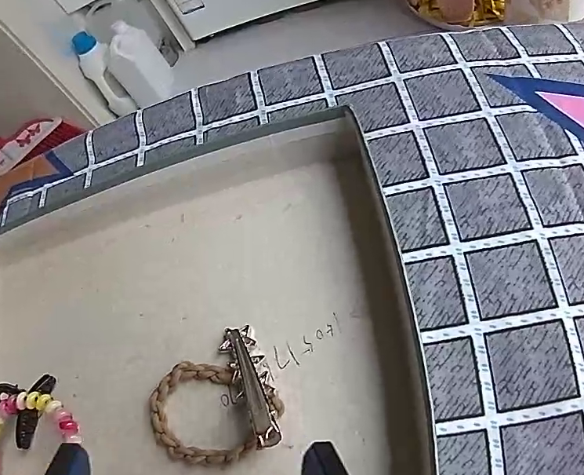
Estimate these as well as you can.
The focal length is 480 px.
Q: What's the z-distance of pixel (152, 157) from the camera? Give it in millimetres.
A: 310 millimeters.
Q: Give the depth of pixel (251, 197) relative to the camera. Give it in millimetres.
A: 264 millimeters.
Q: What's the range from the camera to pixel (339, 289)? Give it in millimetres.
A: 220 millimeters.
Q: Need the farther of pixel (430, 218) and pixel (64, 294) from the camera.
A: Pixel (64, 294).
